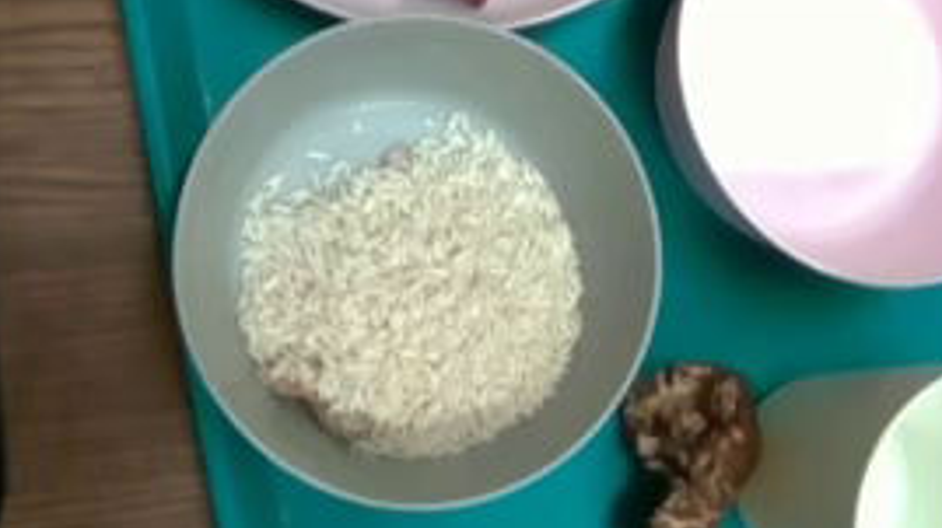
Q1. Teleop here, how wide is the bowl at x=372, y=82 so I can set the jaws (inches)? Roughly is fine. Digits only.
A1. 5

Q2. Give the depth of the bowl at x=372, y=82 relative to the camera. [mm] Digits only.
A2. 312

